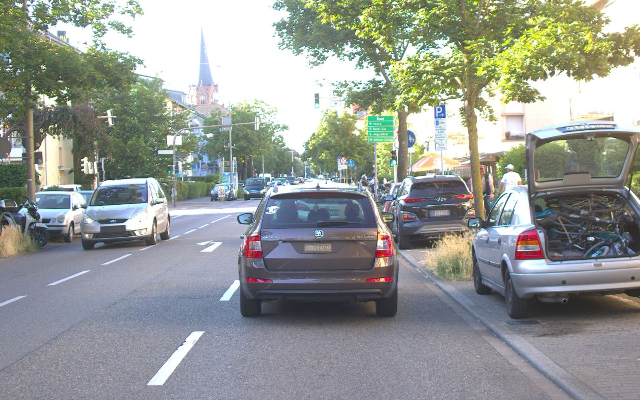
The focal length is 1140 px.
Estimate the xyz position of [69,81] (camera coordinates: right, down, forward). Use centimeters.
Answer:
(-629, -289, 2892)

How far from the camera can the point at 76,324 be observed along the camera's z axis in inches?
480

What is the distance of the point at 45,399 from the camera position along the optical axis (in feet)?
26.3

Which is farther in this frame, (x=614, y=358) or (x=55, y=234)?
(x=55, y=234)

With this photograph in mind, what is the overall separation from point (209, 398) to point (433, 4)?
1152 cm

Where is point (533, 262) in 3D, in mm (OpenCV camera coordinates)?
(2183, 664, 11537)

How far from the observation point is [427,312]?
1309 cm

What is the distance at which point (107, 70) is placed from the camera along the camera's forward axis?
97.5 feet

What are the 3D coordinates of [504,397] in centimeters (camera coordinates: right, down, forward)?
(130, 139, 793)

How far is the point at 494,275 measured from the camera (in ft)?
46.5

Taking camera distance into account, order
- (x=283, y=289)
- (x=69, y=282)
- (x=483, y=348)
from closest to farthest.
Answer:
(x=483, y=348) → (x=283, y=289) → (x=69, y=282)

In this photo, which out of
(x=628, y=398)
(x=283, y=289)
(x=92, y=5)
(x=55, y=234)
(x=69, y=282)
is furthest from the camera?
(x=55, y=234)

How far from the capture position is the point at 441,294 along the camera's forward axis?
15346 mm

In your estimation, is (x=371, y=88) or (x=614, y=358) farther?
(x=371, y=88)

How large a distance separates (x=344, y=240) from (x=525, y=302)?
2.05 m

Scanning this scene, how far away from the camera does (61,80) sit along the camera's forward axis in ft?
94.3

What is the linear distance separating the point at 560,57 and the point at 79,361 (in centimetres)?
899

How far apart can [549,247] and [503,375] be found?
2.93 meters

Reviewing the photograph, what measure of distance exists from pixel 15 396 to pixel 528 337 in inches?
197

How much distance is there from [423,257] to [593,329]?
1068cm

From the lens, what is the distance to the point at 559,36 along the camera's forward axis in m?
15.9

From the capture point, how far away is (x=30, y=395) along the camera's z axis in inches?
323
